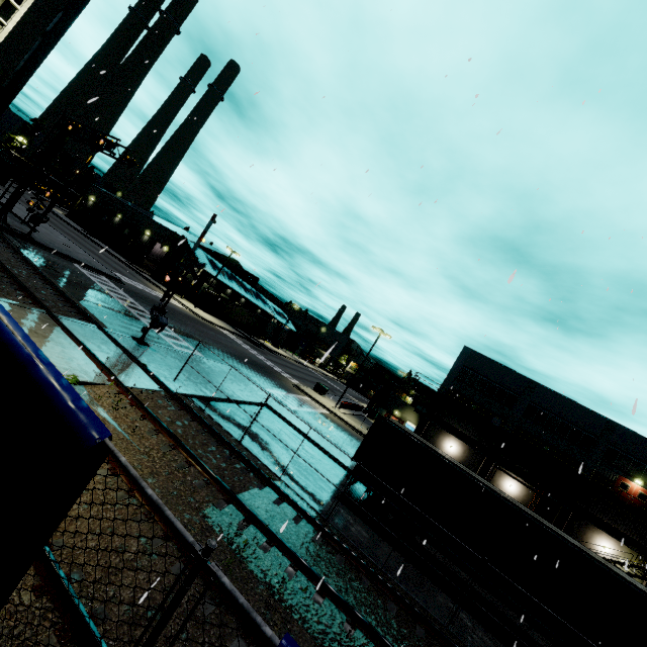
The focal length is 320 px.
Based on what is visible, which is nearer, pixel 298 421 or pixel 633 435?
pixel 298 421

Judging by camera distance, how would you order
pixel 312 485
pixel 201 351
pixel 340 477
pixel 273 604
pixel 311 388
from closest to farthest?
pixel 273 604 < pixel 312 485 < pixel 340 477 < pixel 201 351 < pixel 311 388

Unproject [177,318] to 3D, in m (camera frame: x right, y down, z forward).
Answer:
(-13.88, -0.43, 30.73)

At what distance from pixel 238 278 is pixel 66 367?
54.4m

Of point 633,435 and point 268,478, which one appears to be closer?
point 268,478

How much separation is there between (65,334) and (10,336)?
1081 cm

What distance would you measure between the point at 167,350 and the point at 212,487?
11.3 metres

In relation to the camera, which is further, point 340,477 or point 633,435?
point 633,435

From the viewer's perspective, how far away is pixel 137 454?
26.0ft

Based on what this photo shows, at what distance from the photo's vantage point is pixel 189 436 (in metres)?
10.1

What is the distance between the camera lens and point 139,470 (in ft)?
23.9

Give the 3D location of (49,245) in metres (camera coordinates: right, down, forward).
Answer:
(-21.62, -6.17, 25.48)

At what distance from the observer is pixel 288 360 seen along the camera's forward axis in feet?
203

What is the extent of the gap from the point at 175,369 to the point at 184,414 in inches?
185

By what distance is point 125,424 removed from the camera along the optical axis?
8.84 meters

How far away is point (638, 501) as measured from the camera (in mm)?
32156

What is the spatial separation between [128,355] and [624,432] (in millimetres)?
45908

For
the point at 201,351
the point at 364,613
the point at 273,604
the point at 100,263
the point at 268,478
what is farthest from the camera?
the point at 100,263

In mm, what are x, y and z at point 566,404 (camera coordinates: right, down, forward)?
(27244, 9119, 36250)

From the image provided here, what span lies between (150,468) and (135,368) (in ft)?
20.2

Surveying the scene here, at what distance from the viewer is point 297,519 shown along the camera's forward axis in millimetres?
9250

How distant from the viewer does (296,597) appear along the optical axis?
6.58 m

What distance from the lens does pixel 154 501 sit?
2121 millimetres
